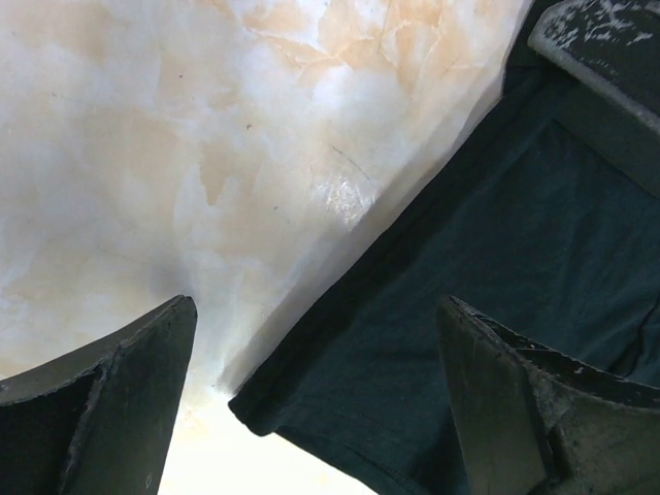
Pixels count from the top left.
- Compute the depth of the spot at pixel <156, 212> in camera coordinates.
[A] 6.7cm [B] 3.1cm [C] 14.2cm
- [C]
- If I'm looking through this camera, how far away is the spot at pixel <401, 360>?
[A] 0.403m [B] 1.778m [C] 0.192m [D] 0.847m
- [C]
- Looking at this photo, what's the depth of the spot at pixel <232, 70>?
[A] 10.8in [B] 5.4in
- [B]
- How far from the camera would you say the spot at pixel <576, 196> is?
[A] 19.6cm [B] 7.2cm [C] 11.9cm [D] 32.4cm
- [A]
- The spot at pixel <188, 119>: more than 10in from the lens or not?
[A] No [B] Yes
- [A]
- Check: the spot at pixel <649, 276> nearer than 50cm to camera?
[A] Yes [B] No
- [A]
